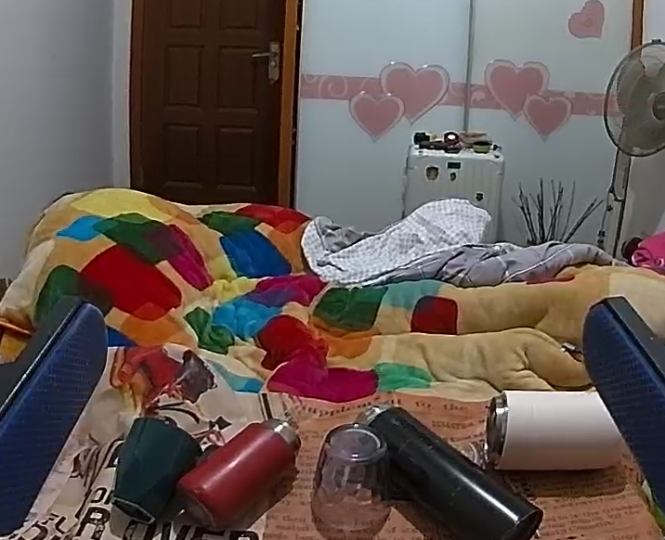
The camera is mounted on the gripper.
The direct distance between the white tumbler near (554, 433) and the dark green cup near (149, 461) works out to 37.3 cm.
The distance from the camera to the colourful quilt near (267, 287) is 113.2 cm.
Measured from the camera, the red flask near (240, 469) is 49.5 cm away.
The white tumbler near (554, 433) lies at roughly 51.0 cm from the camera.
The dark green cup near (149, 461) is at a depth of 48.2 cm.
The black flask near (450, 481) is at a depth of 47.3 cm.
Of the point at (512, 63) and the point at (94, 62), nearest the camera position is the point at (512, 63).
